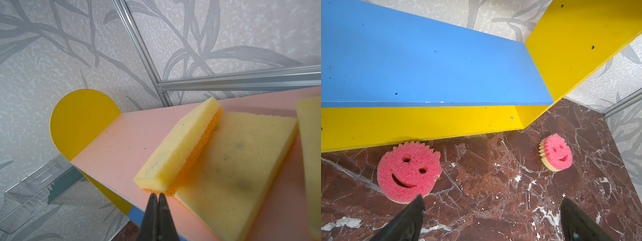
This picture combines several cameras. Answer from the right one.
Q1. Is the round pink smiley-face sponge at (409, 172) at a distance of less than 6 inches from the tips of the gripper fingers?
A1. nope

